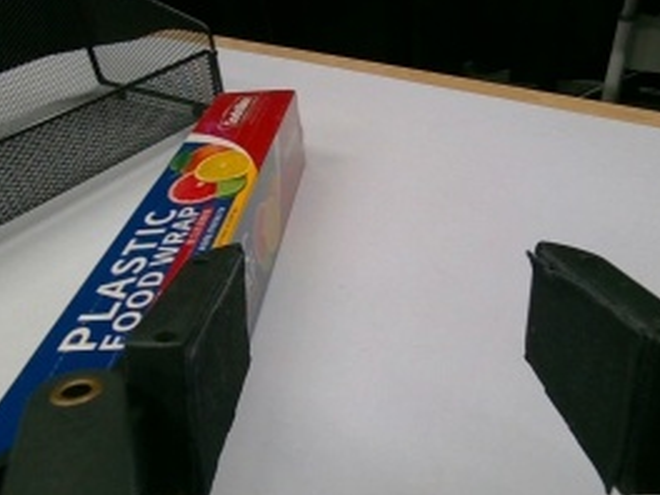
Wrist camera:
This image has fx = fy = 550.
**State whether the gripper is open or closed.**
The gripper is open.

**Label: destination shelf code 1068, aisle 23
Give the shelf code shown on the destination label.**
1068

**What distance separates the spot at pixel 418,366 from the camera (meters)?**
0.239

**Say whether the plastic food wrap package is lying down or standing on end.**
The package is lying down on the table.

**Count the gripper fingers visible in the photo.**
Two fingers

